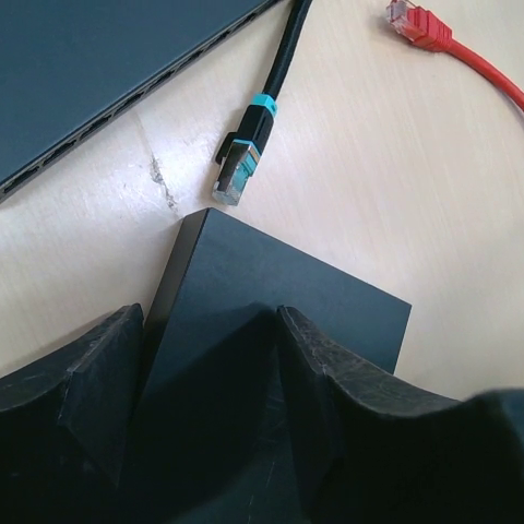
(1) If I exchange the positions of the black teal-banded plug at pixel 242,164 and the loose red plug at pixel 415,23, which way does the black teal-banded plug at pixel 242,164 travel in this photo, right or left?
[1] right [2] left
Solution: [1] right
(2) If the black teal-banded plug at pixel 242,164 and the loose red plug at pixel 415,23 swapped places, would the black teal-banded plug at pixel 242,164 end up farther right in the picture?
[1] yes [2] no
Solution: [1] yes
(3) To come at the larger flat switch at pixel 37,78 from its side facing away from the gripper, should you approach it from its right or left, in the camera's view?
[1] right [2] left
Solution: [2] left
(4) Which way should the gripper move sideways to back away from the larger flat switch at pixel 37,78, right or left, from the camera's view?
[1] right [2] left
Solution: [1] right
